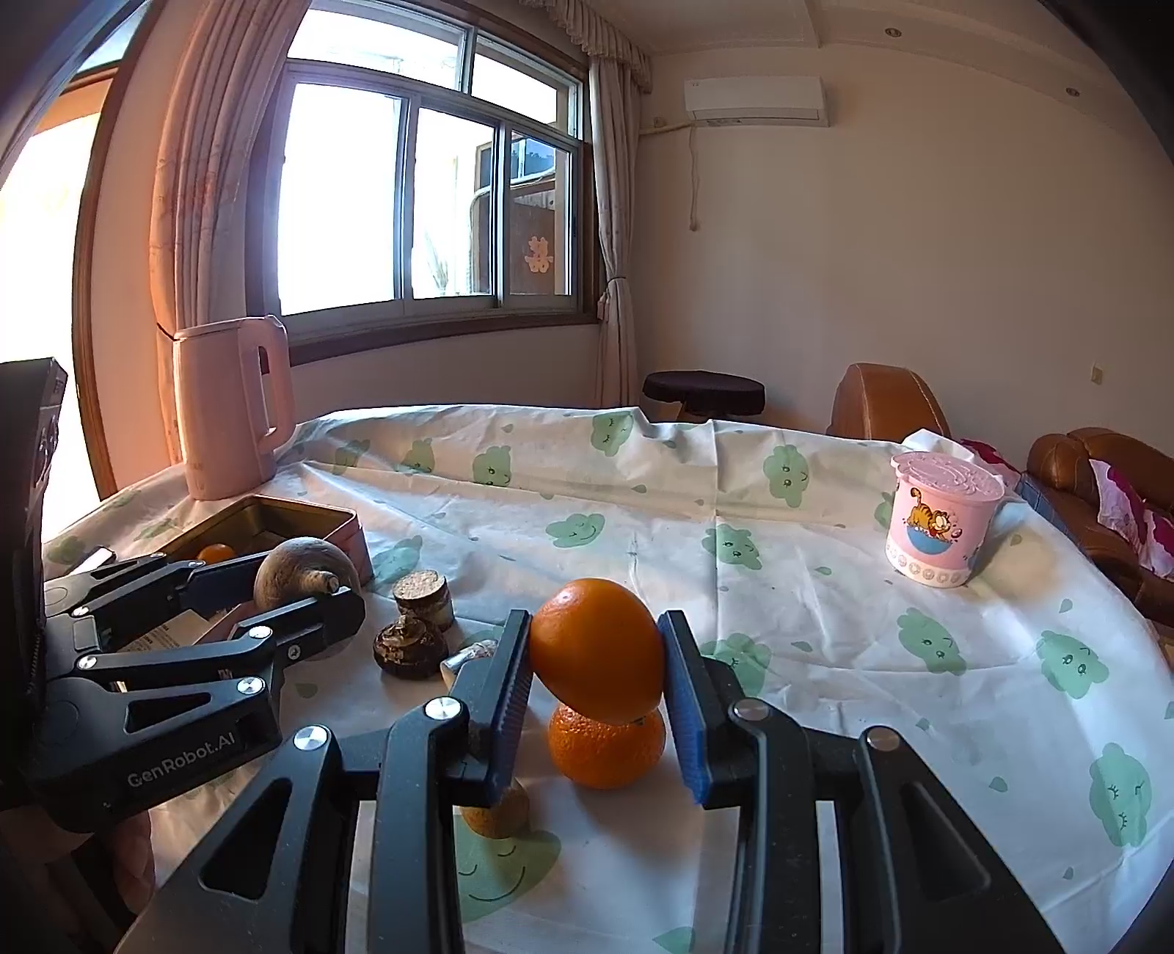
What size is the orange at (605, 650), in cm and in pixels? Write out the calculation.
Actual span ~ 3.1 cm
Edge pixels: (555, 696), (648, 612)
Span in pixels = sqrt((648 - 555)**2 + (696 - 612)**2) = 125 px
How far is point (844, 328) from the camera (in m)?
1.935
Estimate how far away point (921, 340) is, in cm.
172.8
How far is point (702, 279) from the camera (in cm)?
222.9
